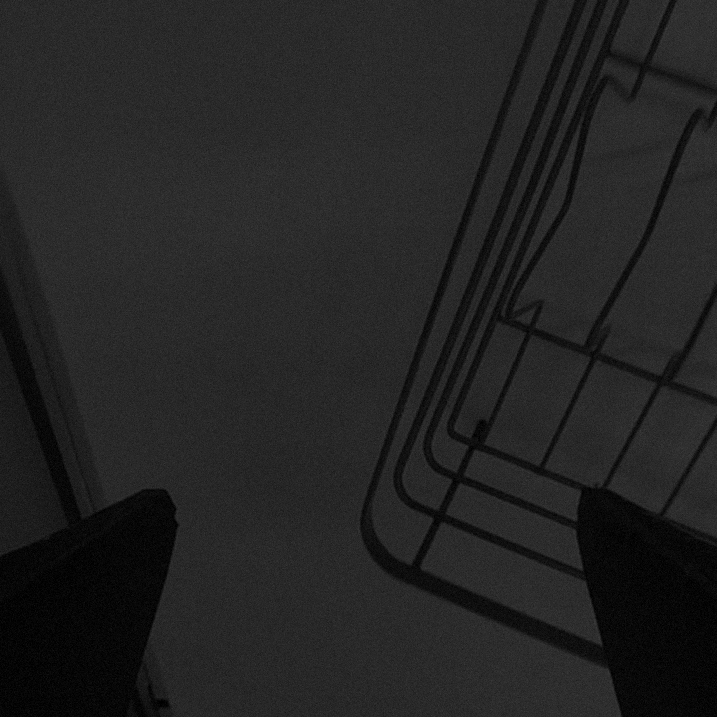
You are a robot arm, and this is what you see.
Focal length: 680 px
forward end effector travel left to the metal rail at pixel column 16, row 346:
222 millimetres
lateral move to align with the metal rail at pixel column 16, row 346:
229 millimetres to the left
